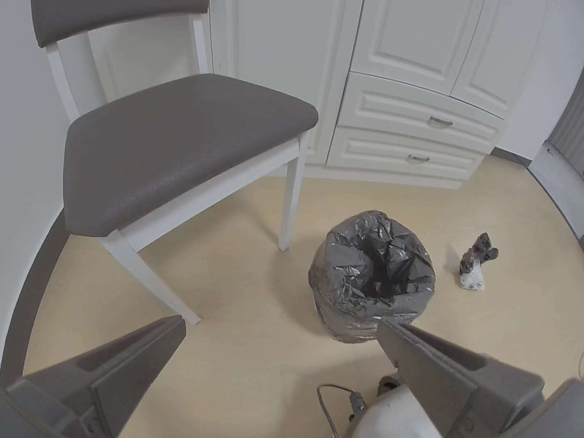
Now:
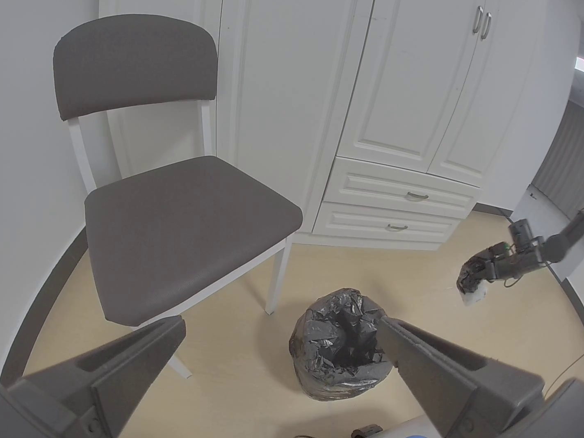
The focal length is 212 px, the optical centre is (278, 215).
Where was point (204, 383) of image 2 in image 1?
[215, 329]
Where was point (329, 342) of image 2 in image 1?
[356, 271]
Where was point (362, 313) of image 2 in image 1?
[392, 238]
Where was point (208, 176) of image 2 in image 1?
[204, 87]
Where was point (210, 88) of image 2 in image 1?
out of view
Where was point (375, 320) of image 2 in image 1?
[405, 247]
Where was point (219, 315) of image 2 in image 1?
[228, 255]
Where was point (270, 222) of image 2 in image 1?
[278, 115]
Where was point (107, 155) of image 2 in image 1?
[98, 101]
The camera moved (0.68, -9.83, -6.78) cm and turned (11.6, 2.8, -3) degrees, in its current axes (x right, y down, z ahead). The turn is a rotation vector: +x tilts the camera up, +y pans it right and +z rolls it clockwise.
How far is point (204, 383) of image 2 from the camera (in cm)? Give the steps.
In image 1: (215, 329)
Lens distortion: too large to triangulate
Depth ≈ 48.2 cm
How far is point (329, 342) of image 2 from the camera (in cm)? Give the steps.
In image 1: (356, 271)
Lens distortion: too large to triangulate
Depth ≈ 43.3 cm
